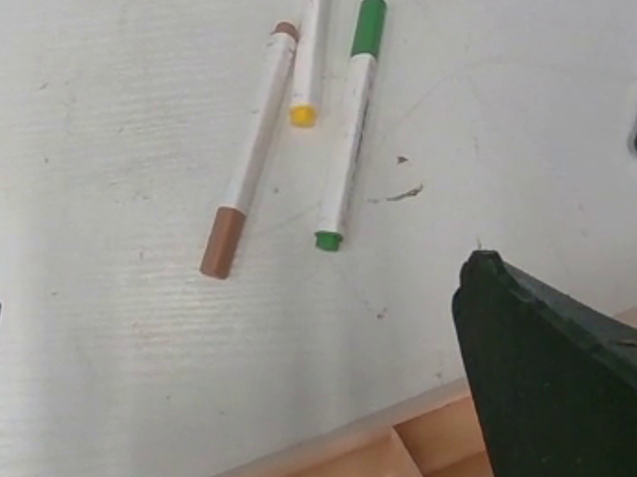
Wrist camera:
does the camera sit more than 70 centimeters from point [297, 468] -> no
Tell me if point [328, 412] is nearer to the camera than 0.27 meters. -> no
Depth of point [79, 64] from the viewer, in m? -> approximately 0.356 meters
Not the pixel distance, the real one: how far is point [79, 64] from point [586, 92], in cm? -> approximately 24.2 centimeters
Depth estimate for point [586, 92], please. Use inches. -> approximately 15.4 inches
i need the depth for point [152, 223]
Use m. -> approximately 0.350 meters
